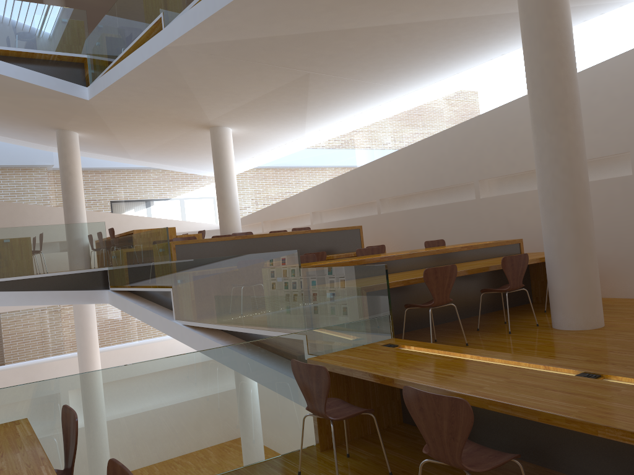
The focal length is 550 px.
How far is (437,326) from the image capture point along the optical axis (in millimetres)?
5645

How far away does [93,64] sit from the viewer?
8.98 m

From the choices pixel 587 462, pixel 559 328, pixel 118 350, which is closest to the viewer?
pixel 587 462

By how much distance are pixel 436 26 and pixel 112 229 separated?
643 centimetres

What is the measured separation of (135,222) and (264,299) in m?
9.44

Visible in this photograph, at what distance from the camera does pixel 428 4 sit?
5699mm

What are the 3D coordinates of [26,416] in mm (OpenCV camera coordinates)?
(-1524, 942, 2884)

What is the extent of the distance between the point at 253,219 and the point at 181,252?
652cm

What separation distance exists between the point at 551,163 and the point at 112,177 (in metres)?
11.6

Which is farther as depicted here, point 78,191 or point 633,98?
point 78,191

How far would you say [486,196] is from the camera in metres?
7.92

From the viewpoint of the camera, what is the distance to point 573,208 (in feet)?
15.6

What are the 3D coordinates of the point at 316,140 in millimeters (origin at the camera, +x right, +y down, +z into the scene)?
(-19, -2008, 11379)

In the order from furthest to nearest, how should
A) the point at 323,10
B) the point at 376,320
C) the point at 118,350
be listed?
the point at 118,350 > the point at 323,10 > the point at 376,320

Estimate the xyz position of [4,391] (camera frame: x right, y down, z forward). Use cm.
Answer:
(-162, 80, 284)

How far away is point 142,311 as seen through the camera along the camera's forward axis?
795cm

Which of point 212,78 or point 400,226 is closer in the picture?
point 212,78

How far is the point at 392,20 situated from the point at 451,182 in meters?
2.92

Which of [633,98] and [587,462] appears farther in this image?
[633,98]

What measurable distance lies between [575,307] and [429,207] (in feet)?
13.4

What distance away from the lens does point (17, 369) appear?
40.1 ft

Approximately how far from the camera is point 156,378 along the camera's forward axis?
3213mm

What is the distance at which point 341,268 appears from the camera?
4454mm
